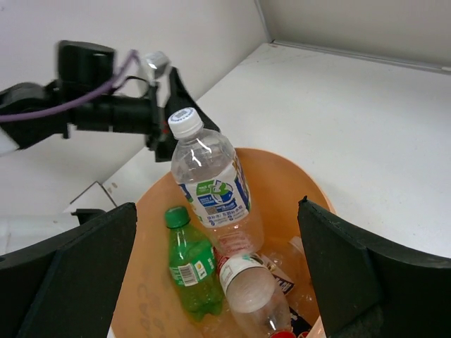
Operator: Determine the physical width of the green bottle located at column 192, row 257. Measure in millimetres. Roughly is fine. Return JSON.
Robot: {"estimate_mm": 58}
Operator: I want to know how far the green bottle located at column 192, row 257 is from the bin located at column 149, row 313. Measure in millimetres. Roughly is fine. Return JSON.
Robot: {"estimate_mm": 78}
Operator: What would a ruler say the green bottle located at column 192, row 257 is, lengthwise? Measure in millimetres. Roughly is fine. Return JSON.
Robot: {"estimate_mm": 152}
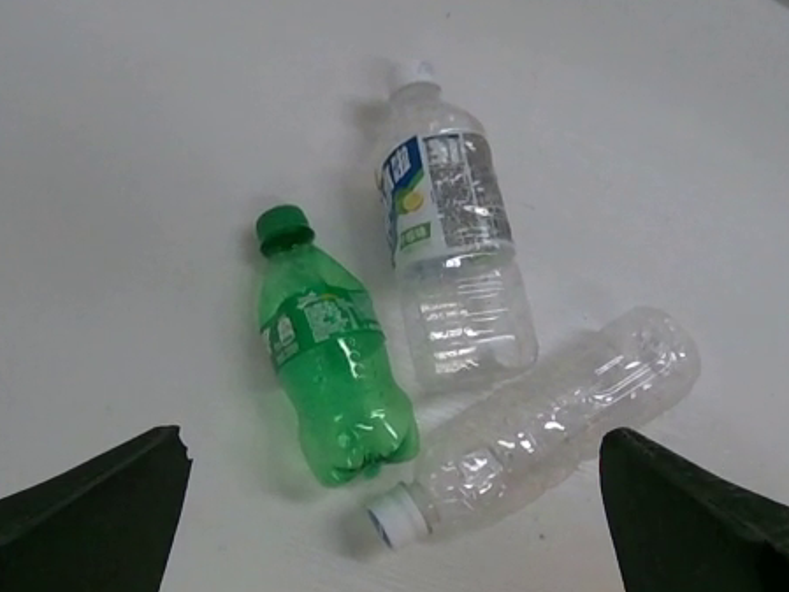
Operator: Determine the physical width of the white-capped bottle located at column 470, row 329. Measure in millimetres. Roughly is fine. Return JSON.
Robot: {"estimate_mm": 67}
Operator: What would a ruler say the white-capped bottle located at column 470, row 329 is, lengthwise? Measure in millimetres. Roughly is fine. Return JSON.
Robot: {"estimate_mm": 197}
